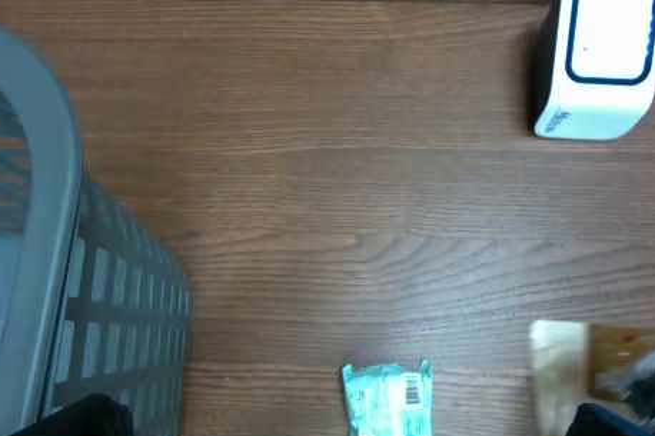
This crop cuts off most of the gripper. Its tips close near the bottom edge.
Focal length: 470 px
Question: Measure how far the grey basket located at x=39, y=298 is from the gripper's fingertips. Answer in inches.
Answer: 4.6 inches.

Question: The teal packet located at x=389, y=388, relative to the gripper: left side or right side?
Answer: Right.

Question: How far ahead of the fingertips, in the direction they point, is the teal packet located at x=389, y=388 in inches?
Answer: 9.3 inches.

